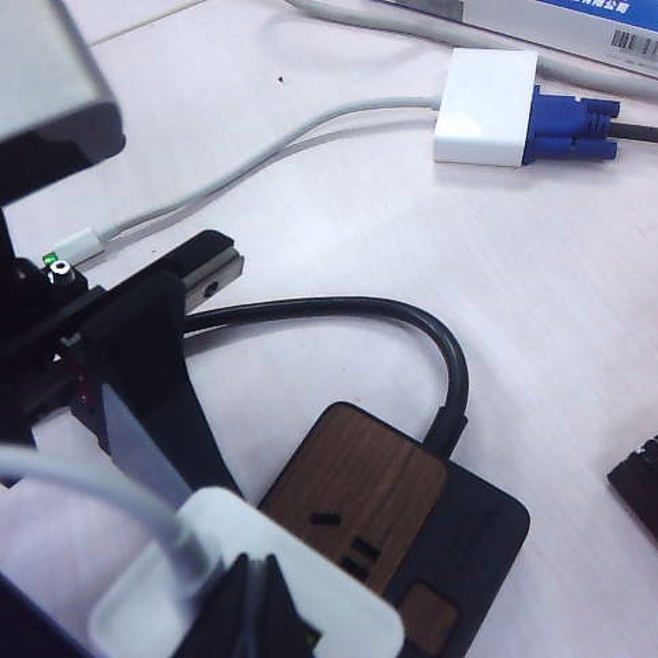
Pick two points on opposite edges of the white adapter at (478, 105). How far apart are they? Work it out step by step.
True size ≈ 3.9 cm
Opposite edges: (441, 102), (530, 110)
Size in pixels = sqrt((530 - 441)^2 + (110 - 102)^2) = 89 px
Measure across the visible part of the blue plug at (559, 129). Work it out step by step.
True size ≈ 3.3 cm
Opposite edges: (529, 124), (606, 137)
Size in pixels = sqrt((606 - 529)^2 + (137 - 124)^2) = 78 px
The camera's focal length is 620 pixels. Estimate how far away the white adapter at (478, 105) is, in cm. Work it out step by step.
Distance = focal length * true size / size in pixels = 620 * 3.9 / 89 = 27.2 cm
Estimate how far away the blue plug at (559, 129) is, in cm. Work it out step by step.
Distance = focal length * true size / size in pixels = 620 * 3.3 / 78 = 26.2 cm
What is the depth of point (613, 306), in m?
0.244
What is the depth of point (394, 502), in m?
0.192
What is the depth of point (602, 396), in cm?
22.9
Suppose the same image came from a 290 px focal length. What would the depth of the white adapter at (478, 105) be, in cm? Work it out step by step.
Distance = focal length * true size / size in pixels = 290 * 3.9 / 89 = 12.7 cm
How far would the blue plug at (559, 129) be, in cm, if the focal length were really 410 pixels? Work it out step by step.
Distance = focal length * true size / size in pixels = 410 * 3.3 / 78 = 17.3 cm
